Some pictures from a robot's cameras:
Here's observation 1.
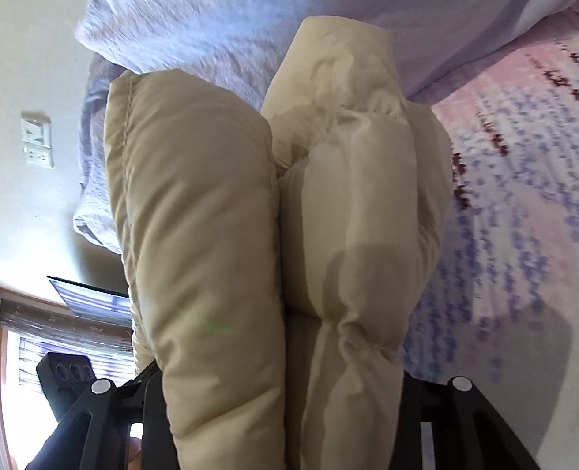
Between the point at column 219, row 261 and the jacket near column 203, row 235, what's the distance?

0.7 cm

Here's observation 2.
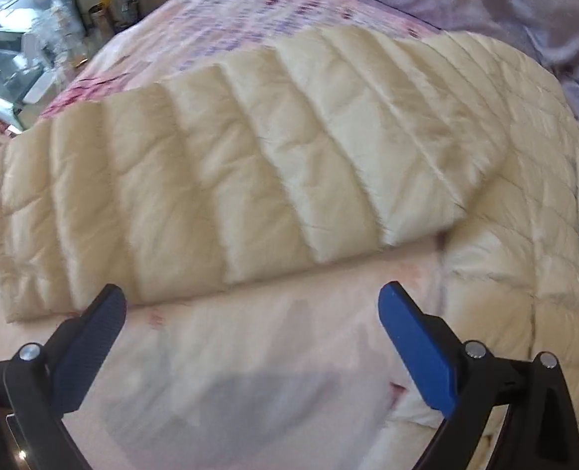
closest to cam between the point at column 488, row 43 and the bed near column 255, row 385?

the bed near column 255, row 385

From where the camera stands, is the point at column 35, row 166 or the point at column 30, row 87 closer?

the point at column 35, row 166

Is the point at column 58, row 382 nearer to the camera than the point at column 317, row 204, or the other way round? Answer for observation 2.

the point at column 58, row 382

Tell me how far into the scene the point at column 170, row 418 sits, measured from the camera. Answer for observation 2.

13.5 cm

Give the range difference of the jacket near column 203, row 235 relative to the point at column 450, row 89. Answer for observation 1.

-9.7 cm

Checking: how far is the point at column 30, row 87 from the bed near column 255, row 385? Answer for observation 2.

89.7 cm

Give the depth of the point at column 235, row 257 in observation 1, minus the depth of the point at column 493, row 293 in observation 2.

-8.6 cm

